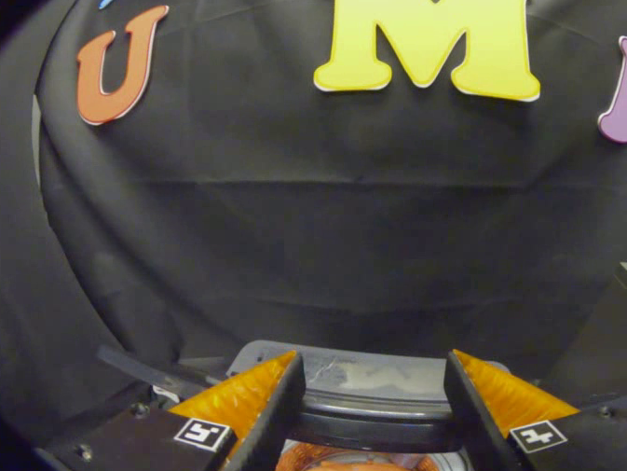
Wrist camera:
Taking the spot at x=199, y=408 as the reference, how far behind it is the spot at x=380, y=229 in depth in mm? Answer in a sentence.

Along the optical axis, the spot at x=380, y=229 lies beyond the spot at x=199, y=408 by 458 millimetres.

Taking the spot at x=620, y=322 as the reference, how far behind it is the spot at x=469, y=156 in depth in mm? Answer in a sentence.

Along the optical axis, the spot at x=469, y=156 lies beyond the spot at x=620, y=322 by 289 millimetres.

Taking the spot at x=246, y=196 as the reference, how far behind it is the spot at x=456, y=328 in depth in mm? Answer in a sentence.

Along the optical axis, the spot at x=456, y=328 lies beyond the spot at x=246, y=196 by 113 millimetres.

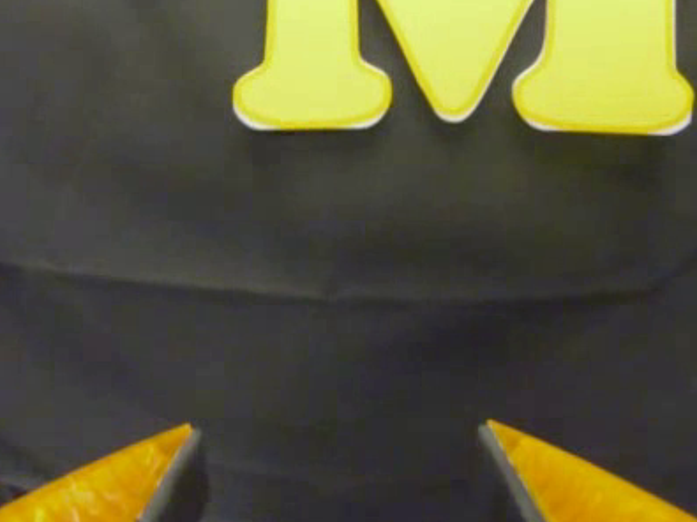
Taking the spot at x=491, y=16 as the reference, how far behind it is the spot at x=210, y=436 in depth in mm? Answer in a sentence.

Along the optical axis, the spot at x=210, y=436 lies beyond the spot at x=491, y=16 by 275 millimetres.

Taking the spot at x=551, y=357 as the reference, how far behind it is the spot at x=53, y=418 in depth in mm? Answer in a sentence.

Along the optical axis, the spot at x=53, y=418 lies beyond the spot at x=551, y=357 by 102 millimetres.

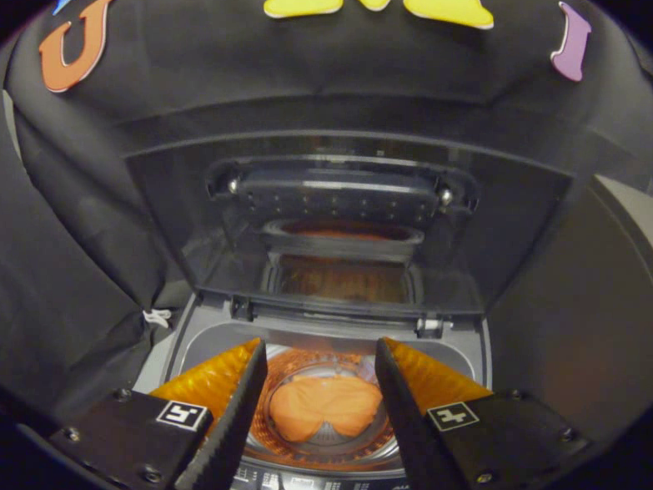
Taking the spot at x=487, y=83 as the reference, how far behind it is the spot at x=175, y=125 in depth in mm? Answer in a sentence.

Along the optical axis, the spot at x=175, y=125 lies beyond the spot at x=487, y=83 by 88 millimetres.

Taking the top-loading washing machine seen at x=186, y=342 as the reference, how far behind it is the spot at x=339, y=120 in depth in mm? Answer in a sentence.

Along the optical axis, the spot at x=339, y=120 lies beyond the top-loading washing machine seen at x=186, y=342 by 160 millimetres.

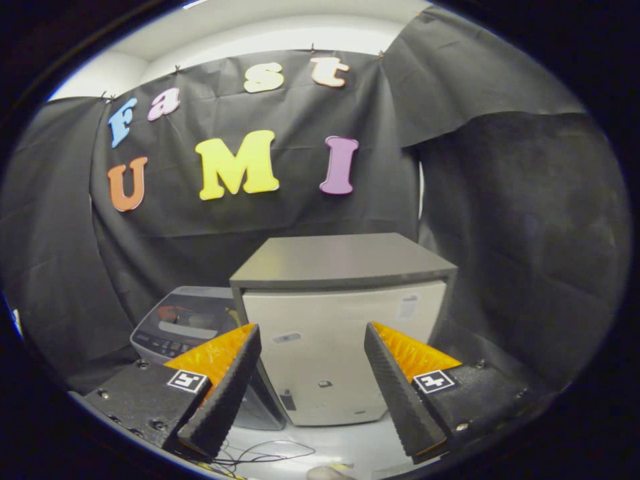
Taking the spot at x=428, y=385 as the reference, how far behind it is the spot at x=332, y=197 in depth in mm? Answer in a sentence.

Along the optical axis, the spot at x=332, y=197 lies beyond the spot at x=428, y=385 by 870 millimetres.

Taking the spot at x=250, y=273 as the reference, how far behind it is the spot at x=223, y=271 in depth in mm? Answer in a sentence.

Along the optical axis, the spot at x=223, y=271 lies beyond the spot at x=250, y=273 by 628 millimetres.

